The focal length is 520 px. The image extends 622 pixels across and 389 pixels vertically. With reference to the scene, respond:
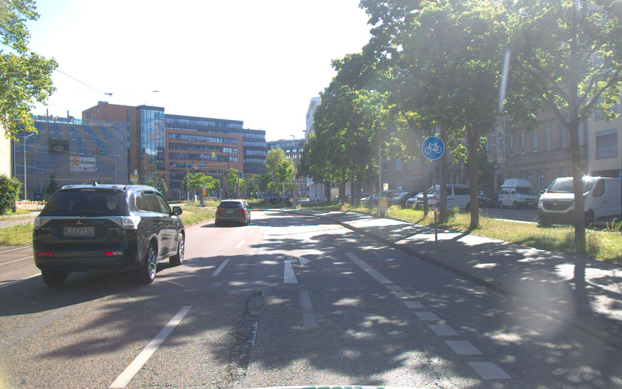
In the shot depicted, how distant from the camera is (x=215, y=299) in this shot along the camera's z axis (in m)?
8.09

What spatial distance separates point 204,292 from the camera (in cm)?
857

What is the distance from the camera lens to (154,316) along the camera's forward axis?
6886mm

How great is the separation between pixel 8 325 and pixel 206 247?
10.1m

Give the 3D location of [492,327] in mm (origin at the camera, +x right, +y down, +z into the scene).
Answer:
(2153, 1583, 6394)

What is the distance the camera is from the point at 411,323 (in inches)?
257

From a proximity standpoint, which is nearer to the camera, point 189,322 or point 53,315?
point 189,322

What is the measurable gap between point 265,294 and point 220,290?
79 cm

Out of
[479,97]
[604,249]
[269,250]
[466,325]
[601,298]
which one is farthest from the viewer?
[479,97]

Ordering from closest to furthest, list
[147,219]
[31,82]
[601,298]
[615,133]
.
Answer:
[601,298], [147,219], [31,82], [615,133]

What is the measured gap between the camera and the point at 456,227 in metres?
20.8

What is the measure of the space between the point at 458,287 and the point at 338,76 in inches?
531

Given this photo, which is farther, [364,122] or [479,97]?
[364,122]

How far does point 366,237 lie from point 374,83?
6.01 meters

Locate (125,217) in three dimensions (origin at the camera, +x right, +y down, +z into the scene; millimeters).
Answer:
(-2876, 374, 7881)

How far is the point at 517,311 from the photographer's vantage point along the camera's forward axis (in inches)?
286

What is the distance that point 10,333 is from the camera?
20.2ft

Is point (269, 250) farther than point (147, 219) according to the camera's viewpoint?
Yes

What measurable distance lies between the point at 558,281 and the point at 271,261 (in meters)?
6.67

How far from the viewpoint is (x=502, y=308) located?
7.46m

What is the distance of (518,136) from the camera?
168 feet

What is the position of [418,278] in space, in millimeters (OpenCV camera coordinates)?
(2022, 1645, 10330)

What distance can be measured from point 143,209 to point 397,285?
4622mm
